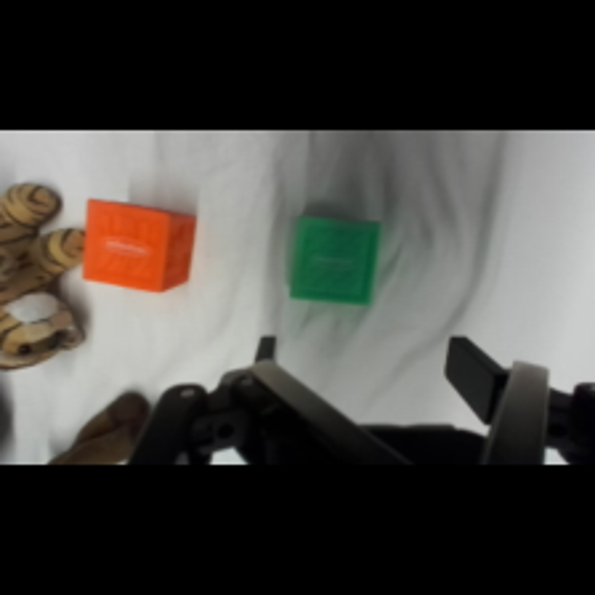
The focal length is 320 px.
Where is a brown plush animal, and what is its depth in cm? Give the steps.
Pixel: (35, 325)
Endpoints: (42, 189), (42, 359)
Size in pixels = 359 - 189 = 170 px
Physical size ≈ 12.8 cm
Depth = focal length * physical size / size in pixels = 320 * 12.8 / 170 = 24.1 cm
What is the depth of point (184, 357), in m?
0.275
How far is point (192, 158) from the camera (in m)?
0.247
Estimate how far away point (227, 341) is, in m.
0.272
